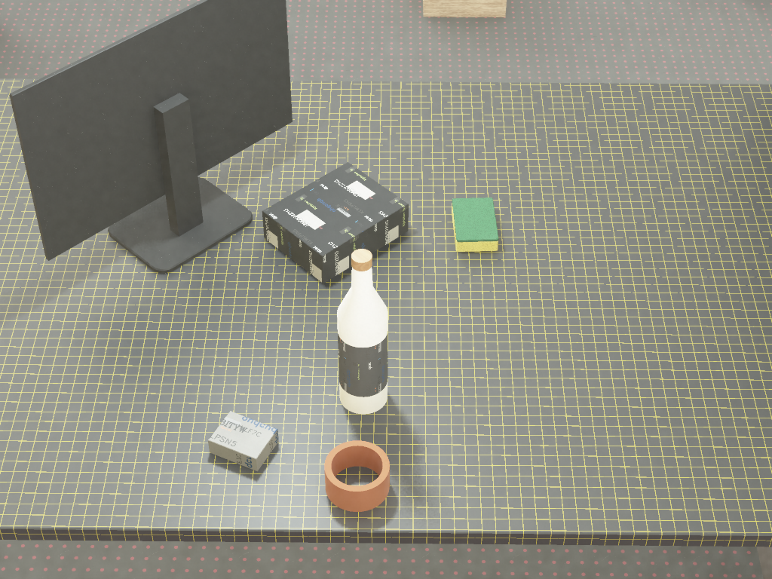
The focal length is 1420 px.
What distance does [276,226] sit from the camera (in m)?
2.463

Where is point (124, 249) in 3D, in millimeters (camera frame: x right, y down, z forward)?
(-461, -70, 2496)

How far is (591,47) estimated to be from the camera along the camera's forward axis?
442.3 centimetres

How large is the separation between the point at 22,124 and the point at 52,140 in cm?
6.9

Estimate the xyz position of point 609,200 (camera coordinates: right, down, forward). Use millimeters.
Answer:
(409, -164, 2596)

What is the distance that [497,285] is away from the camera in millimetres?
2433

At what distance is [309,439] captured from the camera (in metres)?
2.184

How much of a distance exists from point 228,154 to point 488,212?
475mm

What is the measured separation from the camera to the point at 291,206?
2483 millimetres

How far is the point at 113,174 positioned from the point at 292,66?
81.29 inches

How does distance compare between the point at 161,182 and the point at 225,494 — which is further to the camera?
the point at 161,182

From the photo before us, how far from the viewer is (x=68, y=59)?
4.374 m

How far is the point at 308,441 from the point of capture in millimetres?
2181

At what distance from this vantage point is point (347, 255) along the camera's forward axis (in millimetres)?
2442

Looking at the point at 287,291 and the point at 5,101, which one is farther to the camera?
the point at 5,101

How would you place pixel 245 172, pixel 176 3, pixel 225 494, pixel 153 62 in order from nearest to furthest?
pixel 225 494 < pixel 153 62 < pixel 245 172 < pixel 176 3

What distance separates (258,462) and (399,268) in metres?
0.496
